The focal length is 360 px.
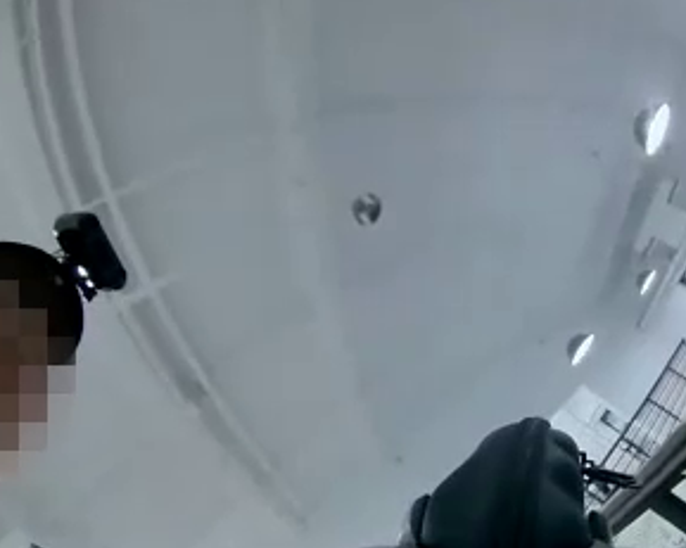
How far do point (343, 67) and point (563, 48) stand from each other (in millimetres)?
2195

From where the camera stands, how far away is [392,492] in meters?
4.12

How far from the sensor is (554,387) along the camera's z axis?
5038 millimetres

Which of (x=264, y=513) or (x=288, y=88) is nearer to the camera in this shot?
(x=288, y=88)

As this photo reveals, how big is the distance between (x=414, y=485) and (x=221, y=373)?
299.8 centimetres

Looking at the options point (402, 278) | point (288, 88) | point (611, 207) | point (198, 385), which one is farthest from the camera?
point (611, 207)

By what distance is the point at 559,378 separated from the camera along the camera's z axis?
5038 millimetres

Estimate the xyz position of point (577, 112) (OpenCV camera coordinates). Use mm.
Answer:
(2296, -1912, 3322)

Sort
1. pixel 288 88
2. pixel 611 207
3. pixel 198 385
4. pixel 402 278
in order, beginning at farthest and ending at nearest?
pixel 611 207 > pixel 402 278 > pixel 198 385 > pixel 288 88

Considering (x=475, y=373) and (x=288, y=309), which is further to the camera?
(x=475, y=373)

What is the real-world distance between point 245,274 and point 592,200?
416.2 centimetres

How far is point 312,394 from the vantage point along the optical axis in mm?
3354

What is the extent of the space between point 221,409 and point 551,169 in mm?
3973

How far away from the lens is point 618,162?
390.2 cm

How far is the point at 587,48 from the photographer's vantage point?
2.99 meters

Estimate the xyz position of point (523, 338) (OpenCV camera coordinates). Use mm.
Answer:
(2471, 842, 4580)

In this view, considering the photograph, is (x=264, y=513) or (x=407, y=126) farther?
(x=264, y=513)

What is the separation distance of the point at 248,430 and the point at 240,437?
0.09 meters

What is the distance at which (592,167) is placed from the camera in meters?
3.77

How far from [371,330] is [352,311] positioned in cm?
31.8

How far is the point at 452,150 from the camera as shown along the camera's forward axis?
305.0 centimetres

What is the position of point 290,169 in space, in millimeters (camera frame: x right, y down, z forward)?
(-360, -686, 2597)

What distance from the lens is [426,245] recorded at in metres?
3.33
